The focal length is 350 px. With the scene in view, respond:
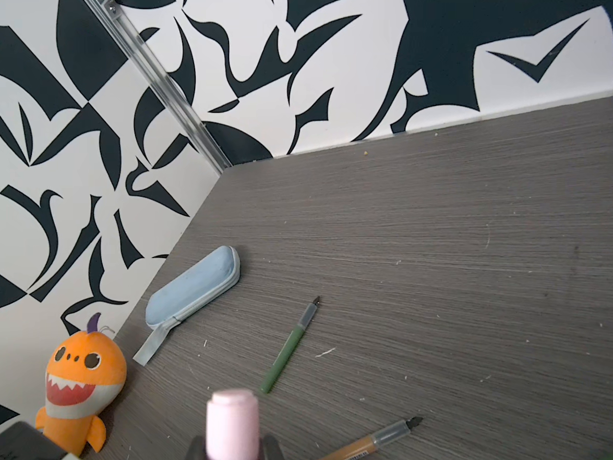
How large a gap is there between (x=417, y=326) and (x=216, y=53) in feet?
1.782

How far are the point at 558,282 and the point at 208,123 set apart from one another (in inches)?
26.44

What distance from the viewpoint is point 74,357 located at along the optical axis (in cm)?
43.9

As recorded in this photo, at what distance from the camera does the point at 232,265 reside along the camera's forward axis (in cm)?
50.8

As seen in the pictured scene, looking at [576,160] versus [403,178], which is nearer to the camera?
[576,160]

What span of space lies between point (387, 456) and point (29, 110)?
695mm

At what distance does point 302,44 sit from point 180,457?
0.561m

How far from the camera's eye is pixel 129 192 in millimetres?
680

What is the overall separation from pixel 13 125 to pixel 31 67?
101 millimetres

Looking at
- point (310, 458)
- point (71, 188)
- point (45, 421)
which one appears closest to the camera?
point (310, 458)

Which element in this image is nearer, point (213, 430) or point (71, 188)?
point (213, 430)

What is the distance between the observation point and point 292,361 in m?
0.392

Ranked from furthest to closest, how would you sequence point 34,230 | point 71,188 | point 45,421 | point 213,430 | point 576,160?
point 71,188 > point 34,230 > point 45,421 > point 576,160 > point 213,430

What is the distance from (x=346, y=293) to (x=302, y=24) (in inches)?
14.63

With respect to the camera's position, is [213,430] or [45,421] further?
[45,421]

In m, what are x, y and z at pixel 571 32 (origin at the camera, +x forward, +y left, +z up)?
(0.439, -0.266, 0.189)

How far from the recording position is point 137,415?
44.7cm

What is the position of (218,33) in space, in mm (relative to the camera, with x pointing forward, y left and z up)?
(601, 156, 313)

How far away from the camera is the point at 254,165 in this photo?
2.437 ft

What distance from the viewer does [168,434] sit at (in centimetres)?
40.3

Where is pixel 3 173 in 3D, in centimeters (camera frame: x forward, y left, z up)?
(50.5, 50.4, 9.1)

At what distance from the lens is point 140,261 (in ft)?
2.297

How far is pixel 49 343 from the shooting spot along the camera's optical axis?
56.0cm
